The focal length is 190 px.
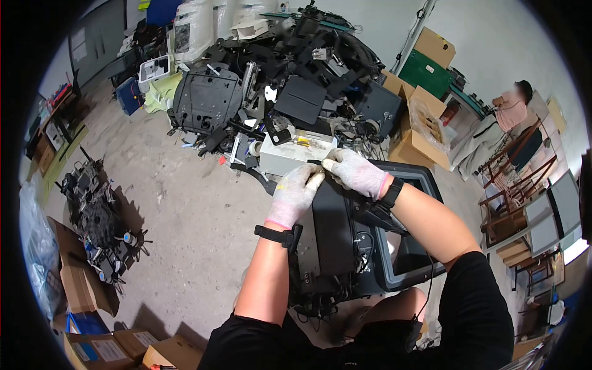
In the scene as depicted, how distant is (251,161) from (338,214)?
2.759ft

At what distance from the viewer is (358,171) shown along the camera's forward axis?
0.330 meters

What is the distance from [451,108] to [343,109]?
1356 mm

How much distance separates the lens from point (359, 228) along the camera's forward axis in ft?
1.490

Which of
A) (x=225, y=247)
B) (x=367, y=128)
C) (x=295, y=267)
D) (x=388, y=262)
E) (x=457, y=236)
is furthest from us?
(x=367, y=128)

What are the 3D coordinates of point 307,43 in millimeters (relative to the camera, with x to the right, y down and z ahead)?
(5, -1064, 986)

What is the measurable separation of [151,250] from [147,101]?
5.003 ft

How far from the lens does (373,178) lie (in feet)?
1.064

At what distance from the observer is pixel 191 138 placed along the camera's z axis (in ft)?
3.808

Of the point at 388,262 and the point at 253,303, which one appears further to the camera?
the point at 388,262

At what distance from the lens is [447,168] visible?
40.09 inches

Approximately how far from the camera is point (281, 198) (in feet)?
1.225

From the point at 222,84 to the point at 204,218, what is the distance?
0.898 metres

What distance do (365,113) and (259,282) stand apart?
5.056 feet

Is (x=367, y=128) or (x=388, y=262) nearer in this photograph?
(x=388, y=262)

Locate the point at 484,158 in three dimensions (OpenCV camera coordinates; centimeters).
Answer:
(189.7, -42.0, 132.5)

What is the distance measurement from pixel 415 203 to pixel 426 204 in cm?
2.2

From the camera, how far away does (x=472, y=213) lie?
1.347m

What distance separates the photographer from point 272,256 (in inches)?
13.50

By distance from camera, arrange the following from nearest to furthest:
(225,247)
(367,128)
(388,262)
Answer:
(388,262) < (225,247) < (367,128)

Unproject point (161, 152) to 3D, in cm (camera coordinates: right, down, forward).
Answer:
(-110.2, -33.7, 108.4)

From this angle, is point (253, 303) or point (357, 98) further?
point (357, 98)

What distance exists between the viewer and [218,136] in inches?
44.39
